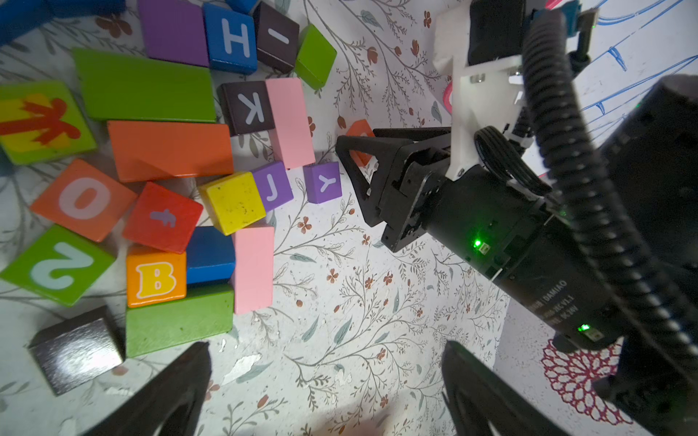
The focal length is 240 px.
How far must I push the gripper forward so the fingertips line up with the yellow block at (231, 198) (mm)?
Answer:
76 mm
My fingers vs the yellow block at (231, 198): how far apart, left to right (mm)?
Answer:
Left: 61 mm
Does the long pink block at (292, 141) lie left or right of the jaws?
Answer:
Left
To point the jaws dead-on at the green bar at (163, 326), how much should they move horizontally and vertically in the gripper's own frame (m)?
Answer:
Left: 0.103 m; down: 0.036 m
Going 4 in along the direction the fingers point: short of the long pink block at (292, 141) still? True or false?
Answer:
True
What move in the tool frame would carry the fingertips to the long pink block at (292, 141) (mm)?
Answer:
Left: 31 mm; up: 52 mm; forward: 128 mm
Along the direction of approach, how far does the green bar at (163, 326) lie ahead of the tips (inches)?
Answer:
1.7 in
